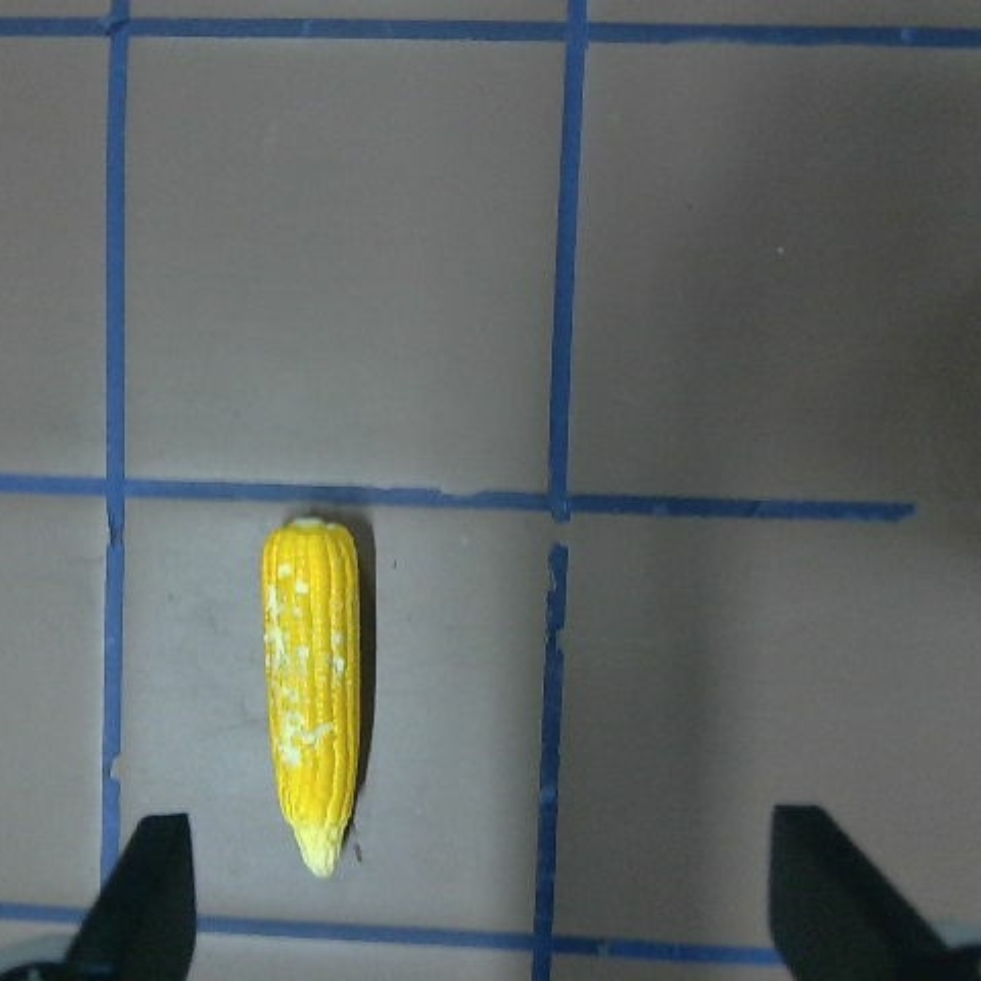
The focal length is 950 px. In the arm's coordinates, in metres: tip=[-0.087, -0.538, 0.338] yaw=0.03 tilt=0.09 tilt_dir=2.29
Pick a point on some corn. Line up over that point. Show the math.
Corn: pixel (309, 556)
Where the gripper would land: (459, 575)
Offset right in the picture ≈ -0.075 m
Offset up in the picture ≈ 0.014 m
Picture right, in the arm's axes = (cos(yaw), sin(yaw)) = (cos(0.03), sin(0.03)) = (1.000, 0.030)
Picture up, in the arm's axes = (-sin(yaw), cos(yaw)) = (-0.030, 1.000)
Move = offset right · picture right + offset up · picture up = -0.075 · (1.000, 0.030) + 0.014 · (-0.030, 1.000) = (-0.075, 0.012) m
Goal = tip + move = (-0.087, -0.538) + (-0.075, 0.012) = (-0.162, -0.526) m
Distance to move = √((-0.075)² + 0.012²) = 0.076 m
Lined up before the move (within 0.02 m)? 0.076 ≥ 0.02, so no
